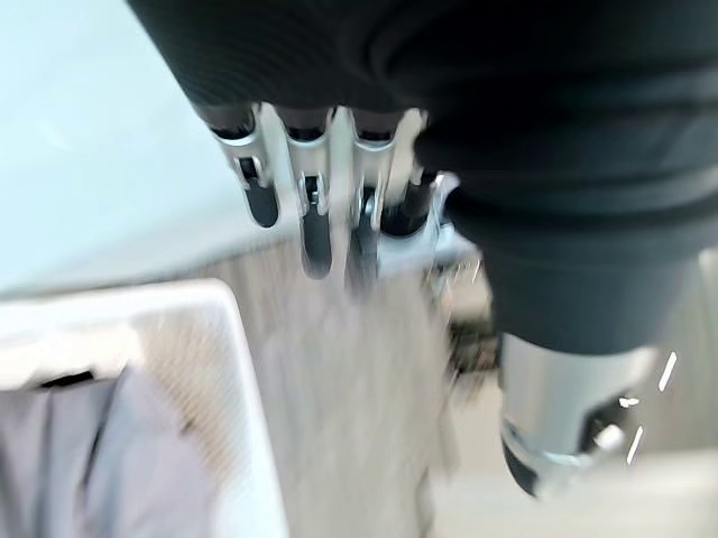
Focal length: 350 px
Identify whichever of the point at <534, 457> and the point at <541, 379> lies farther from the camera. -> point at <534, 457>
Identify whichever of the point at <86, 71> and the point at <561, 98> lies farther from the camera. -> point at <86, 71>
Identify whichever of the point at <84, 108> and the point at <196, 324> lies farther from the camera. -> point at <196, 324>
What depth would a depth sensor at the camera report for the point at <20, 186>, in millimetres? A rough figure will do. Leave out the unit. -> 180
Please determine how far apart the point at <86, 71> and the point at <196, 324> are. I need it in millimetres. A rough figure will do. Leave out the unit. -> 239
